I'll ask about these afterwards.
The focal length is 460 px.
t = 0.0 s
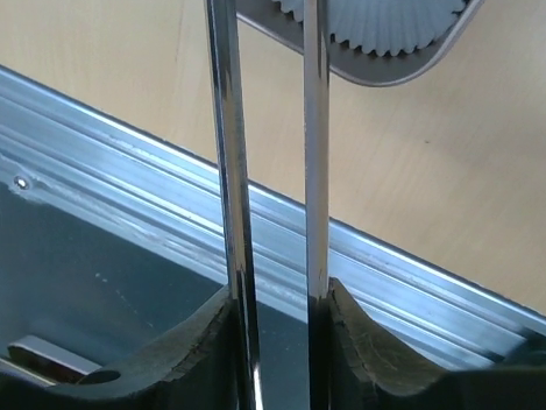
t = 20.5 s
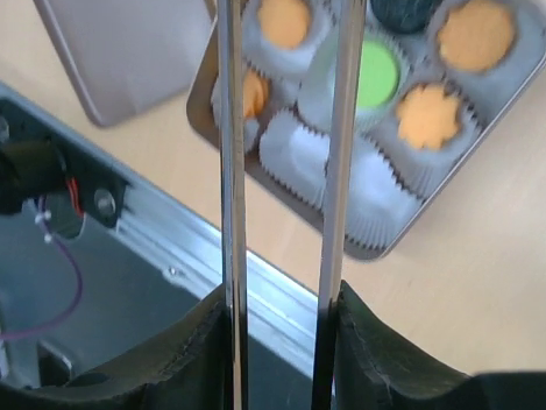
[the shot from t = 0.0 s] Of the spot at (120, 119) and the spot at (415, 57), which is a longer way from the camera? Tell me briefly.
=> The spot at (120, 119) is the farther one.
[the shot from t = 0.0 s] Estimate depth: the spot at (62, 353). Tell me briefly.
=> Close to 44.0 centimetres.
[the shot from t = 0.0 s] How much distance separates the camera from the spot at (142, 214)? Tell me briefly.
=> Estimated at 28.6 centimetres.
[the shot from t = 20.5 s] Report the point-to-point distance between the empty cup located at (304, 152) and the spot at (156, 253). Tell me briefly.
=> They're about 23.1 centimetres apart.
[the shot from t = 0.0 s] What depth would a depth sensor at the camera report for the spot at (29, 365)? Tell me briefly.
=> Maybe 43.3 centimetres.
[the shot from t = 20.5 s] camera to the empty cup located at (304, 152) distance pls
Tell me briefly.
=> Somewhere near 35.1 centimetres.
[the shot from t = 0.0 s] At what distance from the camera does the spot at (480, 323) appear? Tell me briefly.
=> 24.7 centimetres, roughly.
